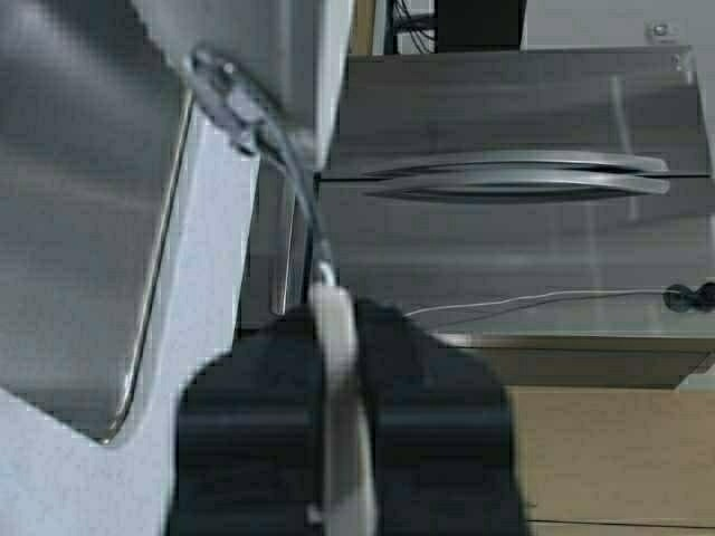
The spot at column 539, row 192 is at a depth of 202 centimetres.
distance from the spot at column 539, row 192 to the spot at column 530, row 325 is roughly 40 centimetres
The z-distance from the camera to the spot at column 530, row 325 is 183 centimetres.
